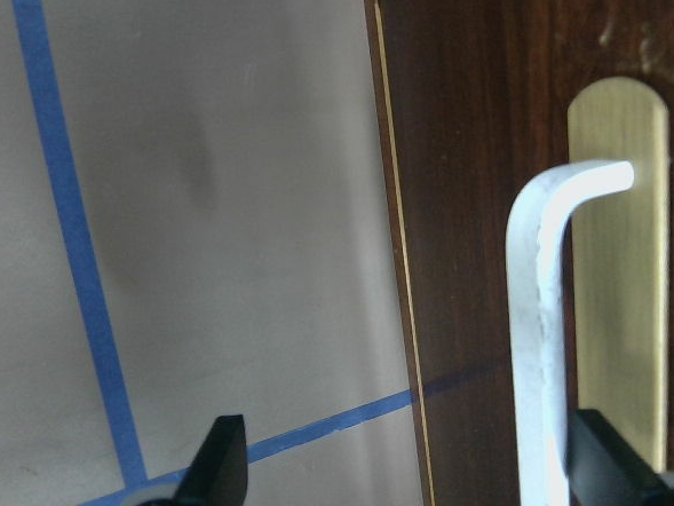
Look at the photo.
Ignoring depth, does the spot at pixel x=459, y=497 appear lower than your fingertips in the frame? yes
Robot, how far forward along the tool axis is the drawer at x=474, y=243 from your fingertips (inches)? 2.4
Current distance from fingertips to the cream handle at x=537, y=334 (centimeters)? 5.2
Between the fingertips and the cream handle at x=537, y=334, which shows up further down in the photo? the fingertips
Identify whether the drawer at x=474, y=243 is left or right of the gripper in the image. right
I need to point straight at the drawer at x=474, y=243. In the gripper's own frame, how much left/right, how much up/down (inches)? right: 1.3 and up: 1.8
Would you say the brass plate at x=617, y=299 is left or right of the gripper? right
